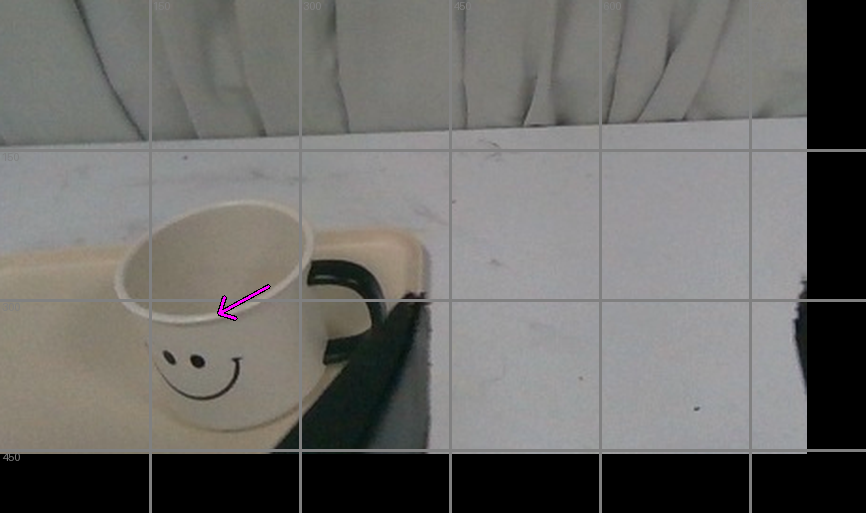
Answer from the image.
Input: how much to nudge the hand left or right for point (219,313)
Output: Left by 14.1 cm
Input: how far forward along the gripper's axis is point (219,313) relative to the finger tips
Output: Approx. 17.0 cm
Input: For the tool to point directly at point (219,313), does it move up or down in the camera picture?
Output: Down
